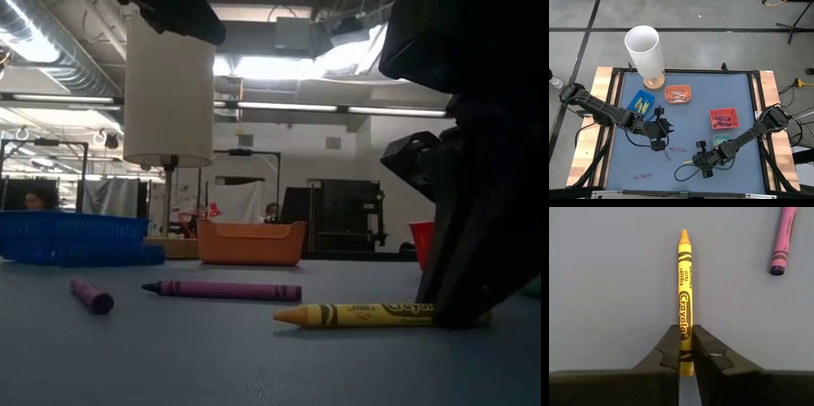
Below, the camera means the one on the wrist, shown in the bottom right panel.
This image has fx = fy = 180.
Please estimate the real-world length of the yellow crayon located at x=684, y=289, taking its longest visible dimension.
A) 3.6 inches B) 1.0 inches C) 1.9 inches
A
